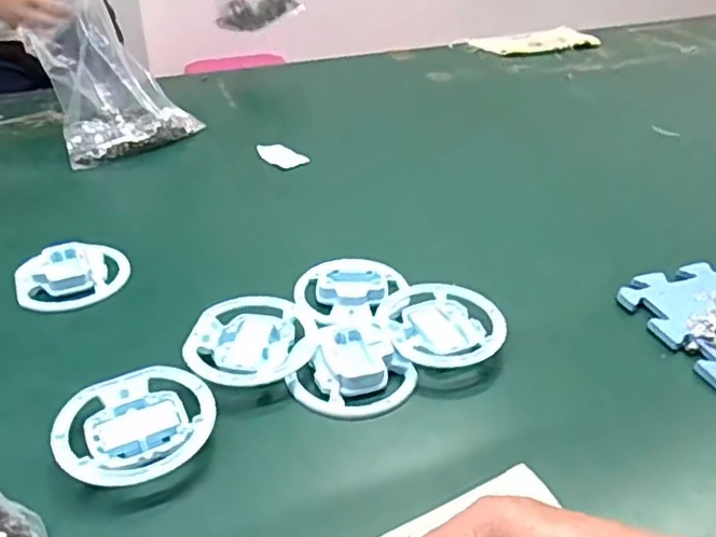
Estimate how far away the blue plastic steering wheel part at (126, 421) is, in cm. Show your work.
Opposite edges: (52, 454), (215, 400)
Actual size ≈ 11.9 cm
Size in pixels = √((215 - 52)² + (454 - 400)²) = 172 px
Focal length ≈ 660 px
Depth = focal length × actual size / size in pixels = 660 × 11.9 / 172 = 45.7 cm
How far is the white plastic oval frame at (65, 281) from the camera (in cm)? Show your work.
Opposite edges: (14, 288), (130, 263)
Actual size ≈ 11.0 cm
Size in pixels = √((130 - 14)² + (288 - 263)²) = 119 px
Depth = focal length × actual size / size in pixels = 660 × 11.0 / 119 = 61.0 cm
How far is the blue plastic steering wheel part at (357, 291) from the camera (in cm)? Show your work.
Opposite edges: (293, 301), (407, 283)
Actual size ≈ 10.4 cm
Size in pixels = √((407 - 293)² + (301 - 283)²) = 115 px
Depth = focal length × actual size / size in pixels = 660 × 10.4 / 115 = 59.7 cm
